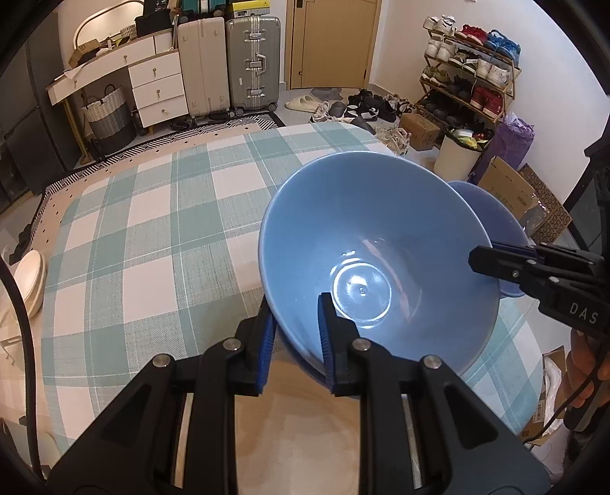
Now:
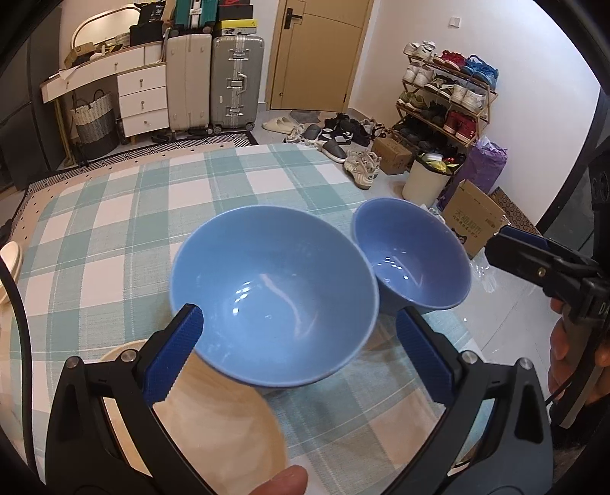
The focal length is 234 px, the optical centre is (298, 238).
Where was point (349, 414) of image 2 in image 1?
hidden
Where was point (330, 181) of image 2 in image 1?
hidden
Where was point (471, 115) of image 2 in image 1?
[497, 90]
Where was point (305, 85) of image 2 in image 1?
[324, 62]
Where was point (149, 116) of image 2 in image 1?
[166, 104]
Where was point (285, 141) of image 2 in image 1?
[312, 120]
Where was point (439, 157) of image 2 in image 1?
[469, 133]
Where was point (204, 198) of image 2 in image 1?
[256, 184]
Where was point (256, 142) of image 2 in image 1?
[282, 122]
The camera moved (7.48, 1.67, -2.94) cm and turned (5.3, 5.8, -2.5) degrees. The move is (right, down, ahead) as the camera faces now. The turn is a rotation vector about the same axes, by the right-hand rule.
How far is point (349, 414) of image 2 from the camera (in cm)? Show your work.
In image 1: hidden, so can't triangulate
Depth by eye ≈ 22.2 cm
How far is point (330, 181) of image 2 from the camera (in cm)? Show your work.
In image 1: hidden, so can't triangulate
Depth by eye ≈ 56.5 cm
